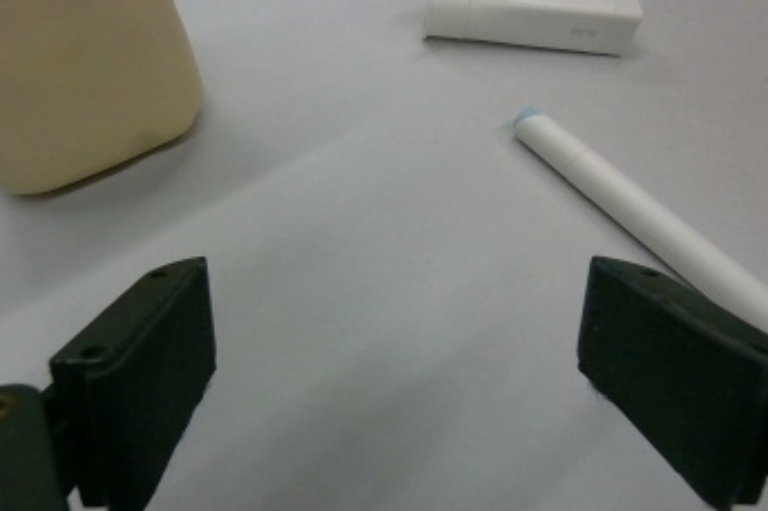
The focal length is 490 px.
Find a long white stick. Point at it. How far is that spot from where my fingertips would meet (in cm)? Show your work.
Where the fingertips would meet: at (399, 282), depth ~ 11.4 cm
Long white stick: at (655, 233), depth ~ 15.1 cm
Forward = object depth - fingertip depth = 15.1 - 11.4 = 3.7 cm
Right of the fingertips ~ 8.3 cm
Down from the fingertips ~ -1.3 cm
Total distance = sqrt(forward**2 + right**2 + down**2) = sqrt(3.7**2 + 8.3**2 + (-1.3)**2) = 9.2 cm
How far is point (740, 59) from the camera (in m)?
0.21
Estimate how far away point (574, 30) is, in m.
0.20
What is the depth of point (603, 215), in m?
0.17
